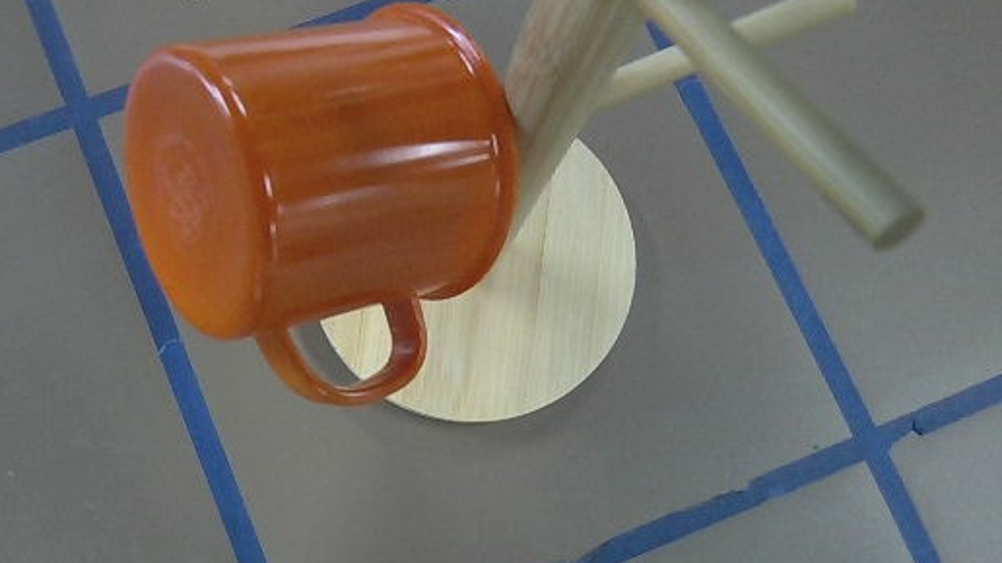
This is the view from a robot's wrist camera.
Is the orange mug more than 20 cm wide, edge to edge? Answer yes or no.
No

The orange mug — depth? Tell me briefly.
18.7 cm.

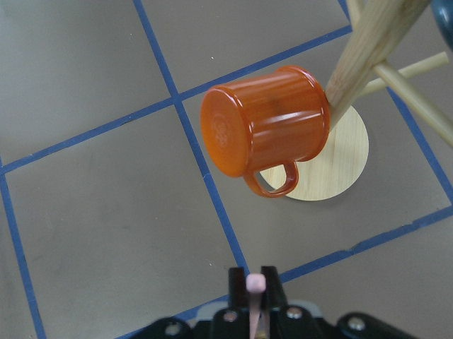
The orange mug — depth? Tell me briefly.
21.2 cm.

